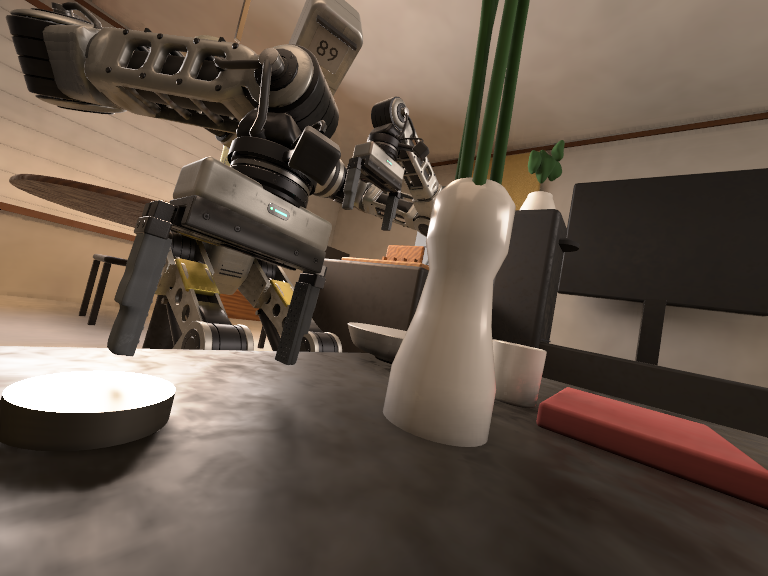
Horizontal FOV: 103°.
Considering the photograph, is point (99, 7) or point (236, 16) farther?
point (99, 7)

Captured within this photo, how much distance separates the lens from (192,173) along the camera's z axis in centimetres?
20.2

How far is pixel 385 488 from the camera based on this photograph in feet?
0.496

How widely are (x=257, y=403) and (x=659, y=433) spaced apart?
1.163ft

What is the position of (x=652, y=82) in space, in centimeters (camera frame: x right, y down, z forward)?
(212.3, -162.5, 243.4)

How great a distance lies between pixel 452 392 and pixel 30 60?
1.655 ft

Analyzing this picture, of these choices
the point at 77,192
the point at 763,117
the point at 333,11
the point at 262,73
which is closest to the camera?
the point at 262,73

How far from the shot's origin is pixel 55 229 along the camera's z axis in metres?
2.761

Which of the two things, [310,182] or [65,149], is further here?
[65,149]

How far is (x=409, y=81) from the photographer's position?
2.941 m

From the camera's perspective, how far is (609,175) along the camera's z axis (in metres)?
3.036

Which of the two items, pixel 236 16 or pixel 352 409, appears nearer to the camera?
pixel 352 409

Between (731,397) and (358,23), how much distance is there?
225.7 centimetres

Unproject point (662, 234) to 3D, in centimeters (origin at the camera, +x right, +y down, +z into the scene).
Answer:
(226.1, -43.4, 249.9)

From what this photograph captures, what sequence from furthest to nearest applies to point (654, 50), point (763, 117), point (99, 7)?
point (99, 7) > point (763, 117) > point (654, 50)

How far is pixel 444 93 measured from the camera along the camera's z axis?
3.003 m

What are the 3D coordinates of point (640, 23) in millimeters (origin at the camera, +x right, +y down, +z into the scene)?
(1690, -1743, 2028)

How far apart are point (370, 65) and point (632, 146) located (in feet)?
8.579

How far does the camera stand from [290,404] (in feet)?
0.779

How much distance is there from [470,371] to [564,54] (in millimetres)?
3103

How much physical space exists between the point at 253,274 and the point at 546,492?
877 millimetres

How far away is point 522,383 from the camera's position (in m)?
0.386

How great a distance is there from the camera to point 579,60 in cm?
237.5
